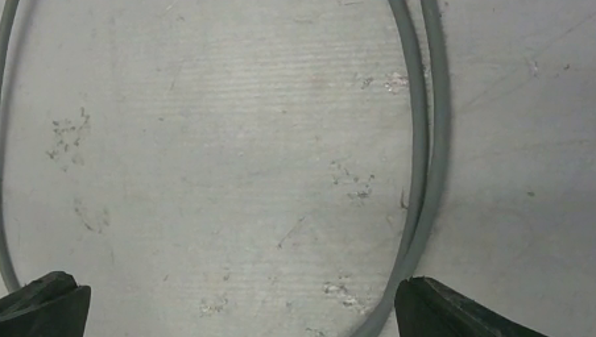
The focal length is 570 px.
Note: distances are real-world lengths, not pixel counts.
Operator: For the log: distance between point (187, 211) and point (423, 288)?
Robot: 19.6 centimeters.
Operator: What's the z-distance of point (241, 275) from the camera?
Robot: 30.1 centimeters.
Operator: Which is nearer in depth, point (423, 288) or point (44, 4)?
Robot: Point (423, 288).
Operator: Depth reading at point (402, 206)?
Robot: 27.4 centimeters.
Operator: Guess how far point (112, 169) is from the lens.
Robot: 31.5 centimeters.
Operator: how far away is point (28, 58) from the camera in this shot
Robot: 32.1 centimeters.
